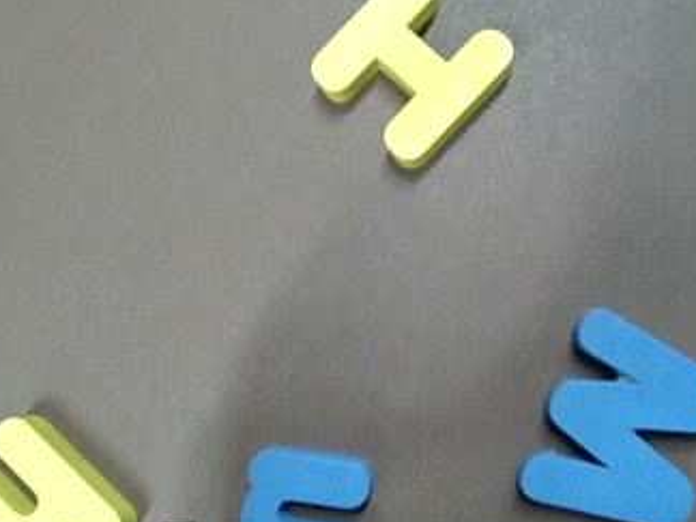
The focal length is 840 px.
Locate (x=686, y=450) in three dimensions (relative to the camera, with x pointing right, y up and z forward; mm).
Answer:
(66, -37, 158)

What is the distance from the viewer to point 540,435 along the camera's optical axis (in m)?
0.162

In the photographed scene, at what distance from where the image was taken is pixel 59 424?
17.6cm

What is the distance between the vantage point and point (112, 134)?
18.0 cm

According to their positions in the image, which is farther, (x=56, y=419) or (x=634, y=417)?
(x=56, y=419)

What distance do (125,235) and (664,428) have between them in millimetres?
115

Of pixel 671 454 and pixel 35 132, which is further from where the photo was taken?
pixel 35 132

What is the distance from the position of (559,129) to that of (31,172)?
0.112m

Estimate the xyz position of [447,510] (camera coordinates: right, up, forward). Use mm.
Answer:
(20, -49, 163)

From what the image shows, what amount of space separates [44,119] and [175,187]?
1.31 inches

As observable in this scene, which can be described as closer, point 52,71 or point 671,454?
point 671,454

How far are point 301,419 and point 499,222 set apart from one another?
5.6 centimetres

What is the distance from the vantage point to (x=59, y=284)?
179 millimetres

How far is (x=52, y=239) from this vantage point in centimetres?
18.0

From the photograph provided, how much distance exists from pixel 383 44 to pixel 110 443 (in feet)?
0.324

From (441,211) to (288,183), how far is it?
0.105 feet

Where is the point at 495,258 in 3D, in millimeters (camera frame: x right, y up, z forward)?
(30, 0, 166)

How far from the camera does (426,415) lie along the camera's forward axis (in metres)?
0.166

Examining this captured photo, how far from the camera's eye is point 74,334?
17.7 centimetres

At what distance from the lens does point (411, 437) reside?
6.52 inches

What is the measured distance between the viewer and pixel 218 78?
0.583 feet
